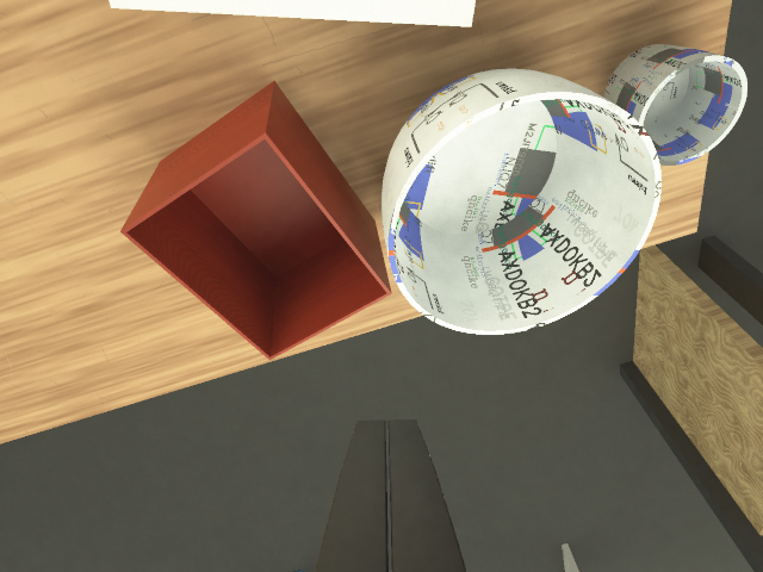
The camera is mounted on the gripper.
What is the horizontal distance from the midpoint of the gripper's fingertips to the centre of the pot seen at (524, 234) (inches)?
3.5 inches
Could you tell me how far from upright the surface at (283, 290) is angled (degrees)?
0°
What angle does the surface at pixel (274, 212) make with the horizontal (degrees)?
0°
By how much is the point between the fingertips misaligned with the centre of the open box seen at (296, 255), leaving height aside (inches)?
2.1 inches
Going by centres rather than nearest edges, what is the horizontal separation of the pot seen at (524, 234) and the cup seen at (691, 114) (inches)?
4.2 inches
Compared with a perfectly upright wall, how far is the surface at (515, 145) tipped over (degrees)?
90°
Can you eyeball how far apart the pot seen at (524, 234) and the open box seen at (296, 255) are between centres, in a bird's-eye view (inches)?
5.0 inches
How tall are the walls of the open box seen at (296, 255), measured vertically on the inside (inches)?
3.0 inches
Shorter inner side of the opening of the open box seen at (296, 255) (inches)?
3.1 inches
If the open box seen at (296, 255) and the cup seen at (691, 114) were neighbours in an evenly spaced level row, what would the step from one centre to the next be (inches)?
9.2 inches
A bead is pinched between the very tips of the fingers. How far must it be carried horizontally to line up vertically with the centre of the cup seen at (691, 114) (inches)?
7.3 inches
